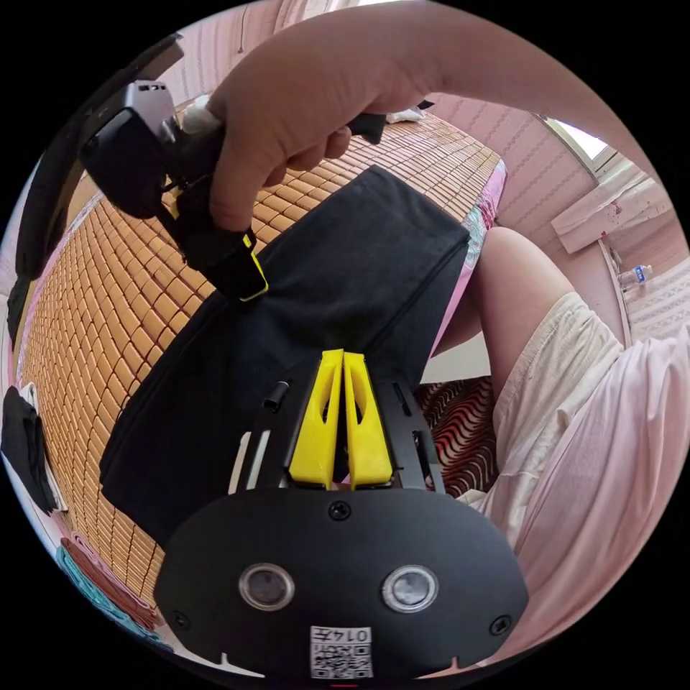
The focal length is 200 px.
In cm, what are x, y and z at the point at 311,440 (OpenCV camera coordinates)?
(-1.4, 3.3, 7.1)

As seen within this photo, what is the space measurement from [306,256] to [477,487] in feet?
1.140

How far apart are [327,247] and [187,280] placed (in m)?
0.165

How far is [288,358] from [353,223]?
0.540 ft

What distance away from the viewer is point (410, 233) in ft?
0.709

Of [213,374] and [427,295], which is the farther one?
[427,295]

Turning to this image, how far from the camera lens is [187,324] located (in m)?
0.160

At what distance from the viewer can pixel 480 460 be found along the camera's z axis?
217mm

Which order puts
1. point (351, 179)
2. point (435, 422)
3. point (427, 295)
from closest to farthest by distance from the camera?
point (427, 295), point (351, 179), point (435, 422)

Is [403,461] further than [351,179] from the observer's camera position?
No

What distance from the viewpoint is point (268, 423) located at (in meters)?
0.075

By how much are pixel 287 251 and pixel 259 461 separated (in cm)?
18.8

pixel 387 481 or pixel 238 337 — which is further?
pixel 238 337

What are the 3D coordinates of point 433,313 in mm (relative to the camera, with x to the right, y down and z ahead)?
(87, -39, 192)

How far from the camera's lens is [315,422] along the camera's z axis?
78mm

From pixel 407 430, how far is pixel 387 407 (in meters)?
0.014

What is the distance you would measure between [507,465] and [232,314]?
341 mm

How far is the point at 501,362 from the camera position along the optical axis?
0.799 ft

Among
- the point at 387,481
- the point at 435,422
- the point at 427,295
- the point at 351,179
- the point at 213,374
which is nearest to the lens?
the point at 387,481

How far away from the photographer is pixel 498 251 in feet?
0.885

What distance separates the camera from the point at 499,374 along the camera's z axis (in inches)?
9.55

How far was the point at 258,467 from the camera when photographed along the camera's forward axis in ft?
0.198

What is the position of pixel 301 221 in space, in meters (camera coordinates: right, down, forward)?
(-0.051, -0.144, 0.191)
